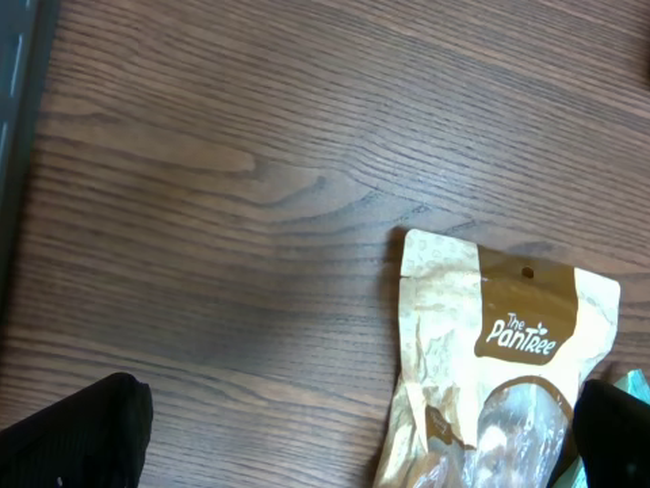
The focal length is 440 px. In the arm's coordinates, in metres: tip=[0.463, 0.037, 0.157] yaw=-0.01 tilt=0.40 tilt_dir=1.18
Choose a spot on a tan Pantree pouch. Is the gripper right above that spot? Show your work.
Tan Pantree pouch: pixel (509, 316)
Going straight down, the gripper lands at: (311, 278)
Gap right in the image ≈ 0.103 m
Gap up in the image ≈ -0.015 m
Image right, in the arm's axes = (cos(yaw), sin(yaw)) = (cos(-0.01), sin(-0.01)) = (1.000, -0.010)
Image up, in the arm's axes = (-sin(yaw), cos(yaw)) = (0.010, 1.000)
Move = gap right × image right + gap up × image up = 0.103 × (1.000, -0.010) + (-0.015) × (0.010, 1.000) = (0.103, -0.016) m
Goal = tip + move = (0.463, 0.037) + (0.103, -0.016) = (0.566, 0.021) m
Distance to move = √(0.103² + (-0.016)²) = 0.104 m
Lined up (within 0.02 m)? 0.104 ≥ 0.02, so no
